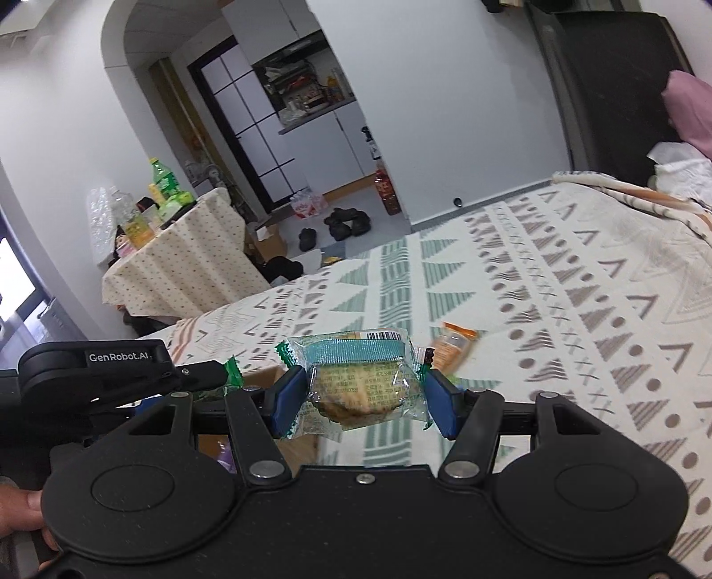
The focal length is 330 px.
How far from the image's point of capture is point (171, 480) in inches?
1.83

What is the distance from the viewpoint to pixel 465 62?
1170 mm

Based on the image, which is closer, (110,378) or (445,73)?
(110,378)

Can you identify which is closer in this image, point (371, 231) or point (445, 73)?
point (445, 73)

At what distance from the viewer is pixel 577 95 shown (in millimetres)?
479

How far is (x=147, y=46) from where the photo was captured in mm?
1855

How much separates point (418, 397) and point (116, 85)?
2191 millimetres

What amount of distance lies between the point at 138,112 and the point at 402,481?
2218 millimetres

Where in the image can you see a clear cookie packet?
(356, 383)

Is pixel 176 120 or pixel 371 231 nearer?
pixel 371 231

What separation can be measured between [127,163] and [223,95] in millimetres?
1810

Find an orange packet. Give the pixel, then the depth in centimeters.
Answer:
(454,345), 37.4 centimeters

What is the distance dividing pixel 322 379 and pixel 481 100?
156.0 centimetres

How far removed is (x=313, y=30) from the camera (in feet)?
6.769

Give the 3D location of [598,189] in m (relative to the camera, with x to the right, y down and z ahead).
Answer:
(0.446, -0.196, 0.496)

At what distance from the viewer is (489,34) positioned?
3.507 ft

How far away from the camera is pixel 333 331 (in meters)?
0.545

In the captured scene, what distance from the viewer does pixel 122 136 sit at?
135.6cm

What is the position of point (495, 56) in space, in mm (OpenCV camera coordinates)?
(587, -1061, 1131)
